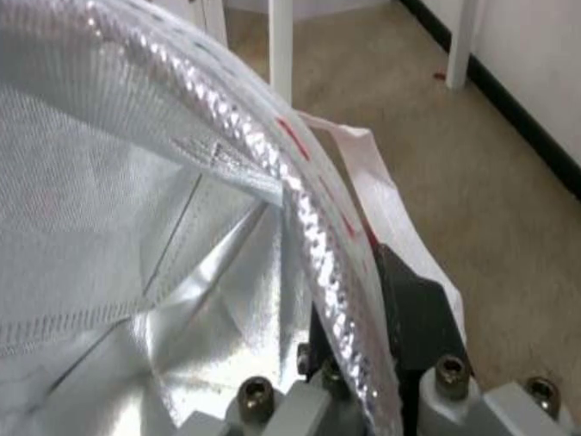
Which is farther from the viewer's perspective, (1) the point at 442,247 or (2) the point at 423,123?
(2) the point at 423,123

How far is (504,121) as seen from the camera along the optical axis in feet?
3.587

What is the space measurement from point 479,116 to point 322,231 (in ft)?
3.813

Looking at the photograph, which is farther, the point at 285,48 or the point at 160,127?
the point at 285,48

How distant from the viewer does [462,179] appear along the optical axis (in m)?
0.973

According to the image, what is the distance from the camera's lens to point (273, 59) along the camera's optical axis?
99.0cm

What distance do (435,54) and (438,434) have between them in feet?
4.454

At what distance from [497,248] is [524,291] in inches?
3.70

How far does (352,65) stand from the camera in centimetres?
127.7

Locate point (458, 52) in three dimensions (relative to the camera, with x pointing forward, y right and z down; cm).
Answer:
(114.0, 47.1, -34.7)

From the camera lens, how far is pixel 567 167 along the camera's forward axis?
92.9 centimetres

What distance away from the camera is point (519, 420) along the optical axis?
0.070 meters

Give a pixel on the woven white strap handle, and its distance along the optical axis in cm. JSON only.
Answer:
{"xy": [326, 226], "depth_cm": 9.0}

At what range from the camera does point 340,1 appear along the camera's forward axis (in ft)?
4.762

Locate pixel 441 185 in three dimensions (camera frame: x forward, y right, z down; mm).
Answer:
(965, 360, -58)

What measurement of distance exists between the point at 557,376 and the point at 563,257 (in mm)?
241

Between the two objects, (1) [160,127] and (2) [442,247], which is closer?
(1) [160,127]

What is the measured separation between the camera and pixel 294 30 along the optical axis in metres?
1.409
